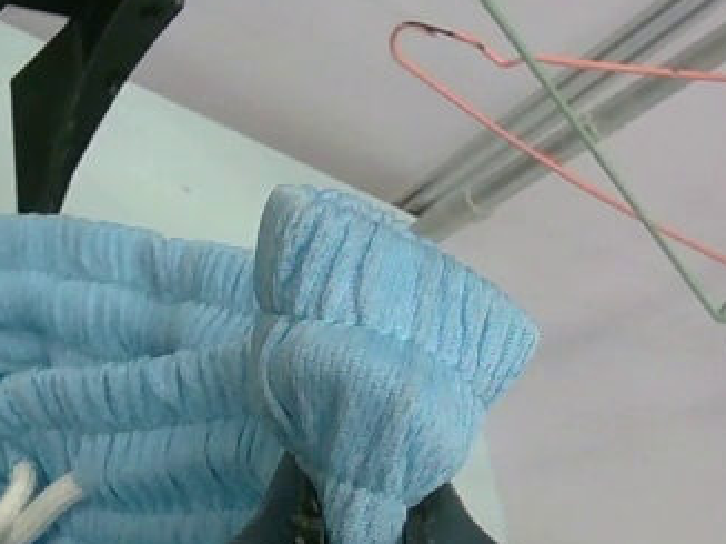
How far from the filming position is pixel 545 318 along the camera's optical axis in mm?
955

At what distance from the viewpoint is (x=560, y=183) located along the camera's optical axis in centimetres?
99.6

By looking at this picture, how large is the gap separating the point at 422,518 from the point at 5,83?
2.356ft

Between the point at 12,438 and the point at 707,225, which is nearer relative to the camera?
the point at 12,438

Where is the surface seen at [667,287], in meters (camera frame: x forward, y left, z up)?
(0.856, -0.301, -0.016)

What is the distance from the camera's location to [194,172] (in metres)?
0.844

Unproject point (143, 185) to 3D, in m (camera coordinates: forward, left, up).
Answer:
(0.783, 0.194, 0.075)

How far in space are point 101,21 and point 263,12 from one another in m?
0.588

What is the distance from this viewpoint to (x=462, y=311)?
0.113 m

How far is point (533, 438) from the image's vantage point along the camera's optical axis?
0.916m

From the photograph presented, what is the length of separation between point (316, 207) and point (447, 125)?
3.093 feet

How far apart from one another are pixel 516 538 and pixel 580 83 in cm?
50.1

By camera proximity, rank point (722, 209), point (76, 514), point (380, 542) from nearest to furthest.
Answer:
point (380, 542)
point (76, 514)
point (722, 209)

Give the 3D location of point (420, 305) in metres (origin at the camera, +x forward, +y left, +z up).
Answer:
(0.110, -0.007, -0.004)

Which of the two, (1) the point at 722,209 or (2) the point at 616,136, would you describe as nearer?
(1) the point at 722,209

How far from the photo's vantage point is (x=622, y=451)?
0.837 metres

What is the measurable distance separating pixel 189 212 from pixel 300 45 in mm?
221

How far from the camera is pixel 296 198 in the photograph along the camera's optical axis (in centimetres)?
11.2

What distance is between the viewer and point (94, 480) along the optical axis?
0.169m

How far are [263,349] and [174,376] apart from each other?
63mm

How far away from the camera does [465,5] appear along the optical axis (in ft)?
2.930

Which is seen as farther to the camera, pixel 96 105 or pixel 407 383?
pixel 96 105

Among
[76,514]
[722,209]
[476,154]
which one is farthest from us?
[476,154]
